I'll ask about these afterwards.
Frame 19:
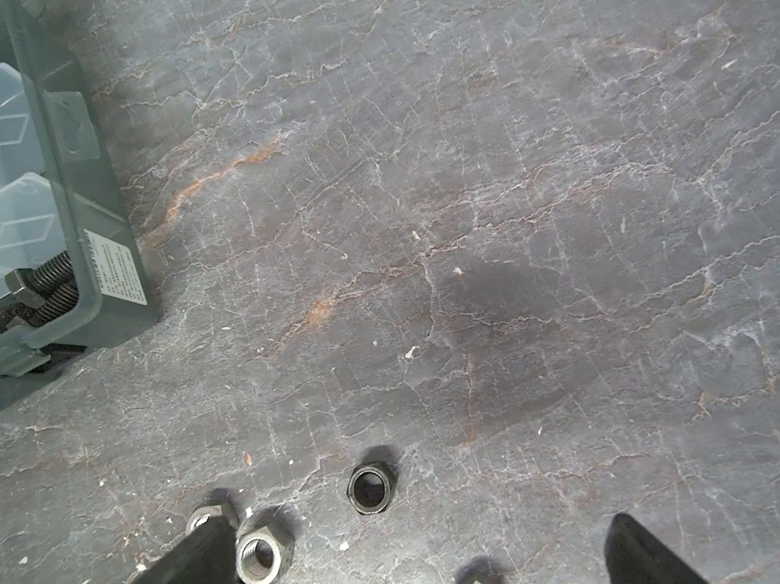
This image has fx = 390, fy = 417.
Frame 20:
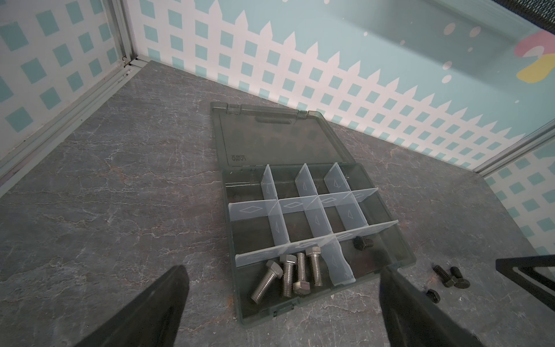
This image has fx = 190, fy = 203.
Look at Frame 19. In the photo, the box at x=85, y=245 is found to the left of the gripper.
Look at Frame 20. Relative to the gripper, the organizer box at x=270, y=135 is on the left.
